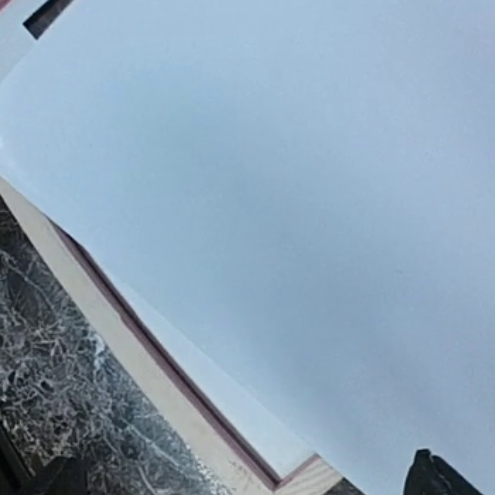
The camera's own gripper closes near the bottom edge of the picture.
remaining end effector advance to the sheet located at [386, 143] (cm) = 9.8
the sheet located at [386, 143] side relative to gripper (left/right) = right
